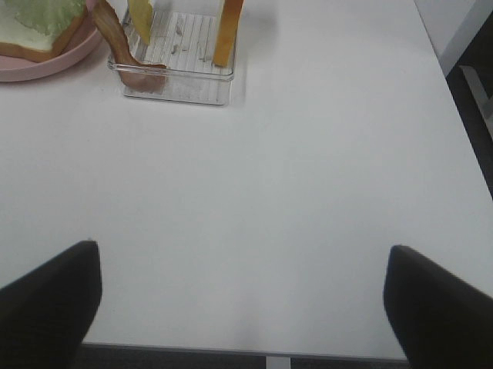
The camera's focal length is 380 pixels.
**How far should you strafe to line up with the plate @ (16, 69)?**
Lining my fingers up with the plate @ (16, 69) takes a sideways move of 23.6cm to the left.

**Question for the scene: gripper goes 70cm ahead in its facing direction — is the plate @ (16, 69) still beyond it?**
No.

